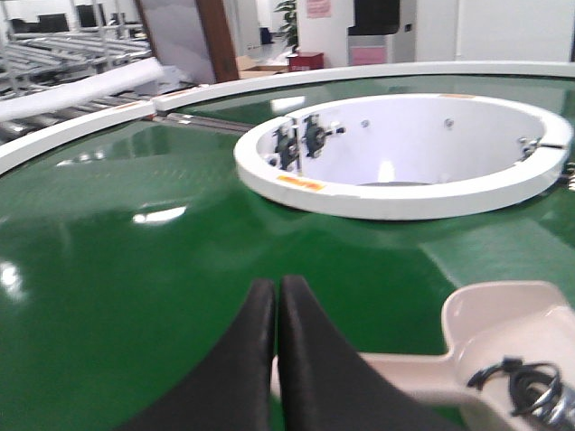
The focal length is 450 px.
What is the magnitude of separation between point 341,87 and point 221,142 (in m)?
0.649

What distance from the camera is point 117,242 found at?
0.624 metres

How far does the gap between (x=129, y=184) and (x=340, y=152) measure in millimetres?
545

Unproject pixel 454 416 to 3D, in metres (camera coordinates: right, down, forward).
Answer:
(0.121, 0.146, 0.339)

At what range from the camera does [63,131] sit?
1106mm

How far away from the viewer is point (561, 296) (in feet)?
1.397

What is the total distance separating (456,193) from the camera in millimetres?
591

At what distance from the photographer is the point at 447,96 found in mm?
1079

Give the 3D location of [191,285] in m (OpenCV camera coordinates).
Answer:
(-0.111, 0.080, 0.518)

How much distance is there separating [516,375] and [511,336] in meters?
0.071

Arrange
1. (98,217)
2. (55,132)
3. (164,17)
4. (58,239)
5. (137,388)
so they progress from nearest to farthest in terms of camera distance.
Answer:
(137,388) → (58,239) → (98,217) → (55,132) → (164,17)

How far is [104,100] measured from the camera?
1.709m

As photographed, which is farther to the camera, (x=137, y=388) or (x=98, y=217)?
(x=98, y=217)

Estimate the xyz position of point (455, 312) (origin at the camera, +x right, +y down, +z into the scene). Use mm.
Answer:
(136, 78, 373)

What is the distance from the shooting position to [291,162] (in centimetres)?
100.6

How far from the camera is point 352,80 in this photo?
1602 mm

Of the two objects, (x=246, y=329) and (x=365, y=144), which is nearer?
(x=246, y=329)

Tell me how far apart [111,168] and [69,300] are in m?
0.465

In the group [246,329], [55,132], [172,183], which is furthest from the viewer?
[55,132]

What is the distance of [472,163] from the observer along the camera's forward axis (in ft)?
3.494

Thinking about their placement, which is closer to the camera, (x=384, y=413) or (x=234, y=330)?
(x=384, y=413)

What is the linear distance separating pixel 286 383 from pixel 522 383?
0.300 metres

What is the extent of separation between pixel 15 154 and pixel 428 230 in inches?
34.68
